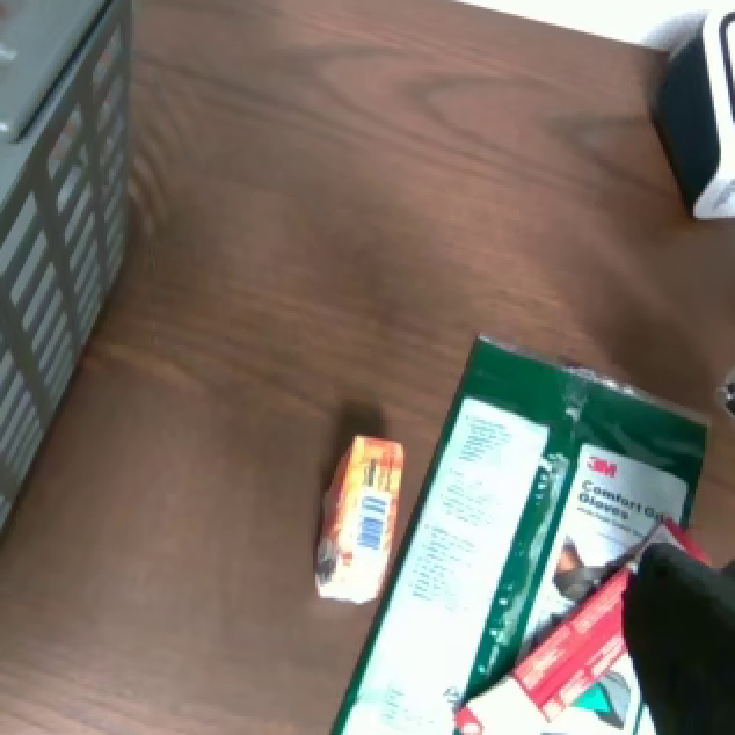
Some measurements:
Q1. Is the orange snack packet's width under 0.06 m?
A1. yes

Q2. What's the biggest dimension of the orange snack packet? Give it in meters.
A2. around 0.076 m

